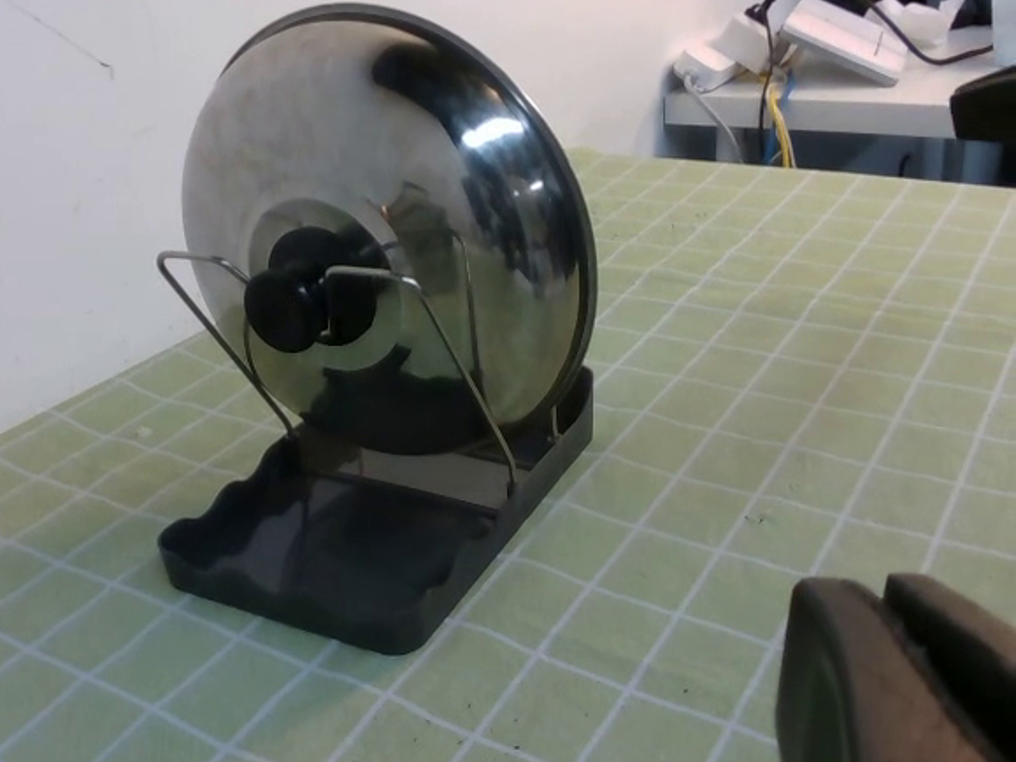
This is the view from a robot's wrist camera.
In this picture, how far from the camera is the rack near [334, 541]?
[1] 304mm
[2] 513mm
2
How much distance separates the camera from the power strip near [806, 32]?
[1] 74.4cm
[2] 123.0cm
2
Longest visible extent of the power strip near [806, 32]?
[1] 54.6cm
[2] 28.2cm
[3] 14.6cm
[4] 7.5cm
3
